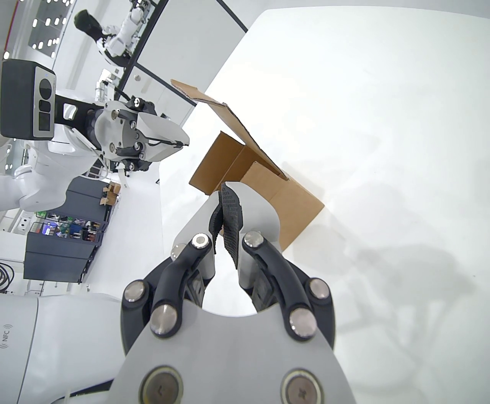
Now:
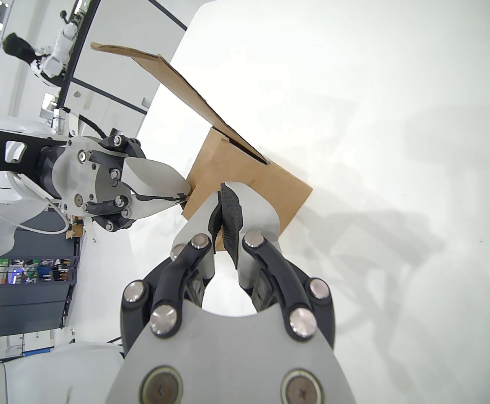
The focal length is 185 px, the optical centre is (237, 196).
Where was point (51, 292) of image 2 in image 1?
[77, 249]
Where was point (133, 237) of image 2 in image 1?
[164, 214]
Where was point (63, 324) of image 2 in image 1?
[81, 280]
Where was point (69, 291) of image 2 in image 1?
[93, 252]
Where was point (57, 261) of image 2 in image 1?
[88, 223]
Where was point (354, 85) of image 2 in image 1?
[394, 116]
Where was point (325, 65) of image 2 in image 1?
[371, 92]
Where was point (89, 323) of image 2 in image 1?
[104, 284]
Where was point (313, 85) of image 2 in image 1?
[356, 109]
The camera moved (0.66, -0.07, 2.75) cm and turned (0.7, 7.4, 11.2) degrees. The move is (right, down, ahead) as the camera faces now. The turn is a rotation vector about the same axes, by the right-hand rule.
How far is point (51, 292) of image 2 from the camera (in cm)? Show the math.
In image 1: (77, 249)
Lens distortion: too large to triangulate
Depth ≈ 339.8 cm
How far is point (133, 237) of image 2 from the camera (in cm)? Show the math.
In image 1: (164, 214)
Lens distortion: small
Without the rotation = (164, 214) rotated by (-0.7, -7.4, -11.2) degrees = (140, 235)
Parallax in x = 140 − 133 = 7 px, too small to triangulate
Depth ≈ 45.4 cm
